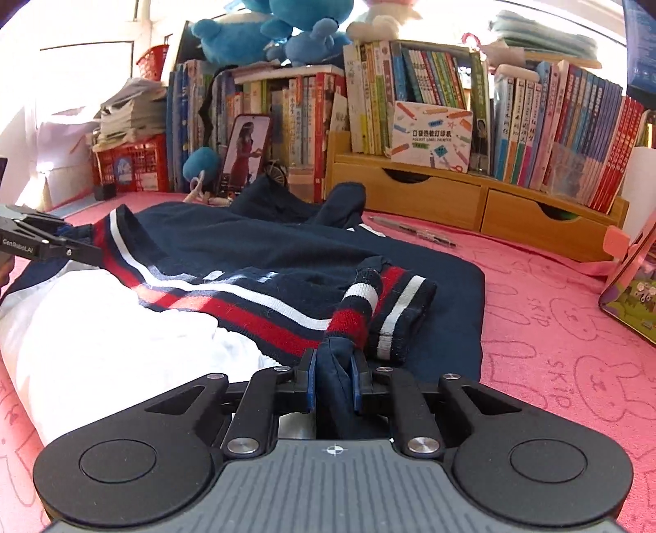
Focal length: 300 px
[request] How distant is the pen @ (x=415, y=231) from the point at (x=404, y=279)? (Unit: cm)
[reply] Around 20.3 cm, point to point.
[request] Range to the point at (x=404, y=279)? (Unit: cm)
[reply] Depth: 22.9 cm.
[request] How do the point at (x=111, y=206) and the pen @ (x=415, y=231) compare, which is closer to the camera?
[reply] The pen @ (x=415, y=231) is in front.
